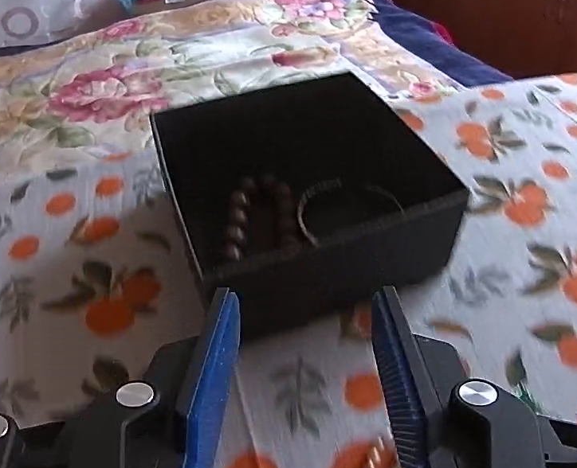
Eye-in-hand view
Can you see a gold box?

no

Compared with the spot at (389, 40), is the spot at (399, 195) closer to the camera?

yes

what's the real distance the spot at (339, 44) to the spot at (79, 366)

108.5 cm

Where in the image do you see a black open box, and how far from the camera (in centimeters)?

(309, 187), 29.7 cm

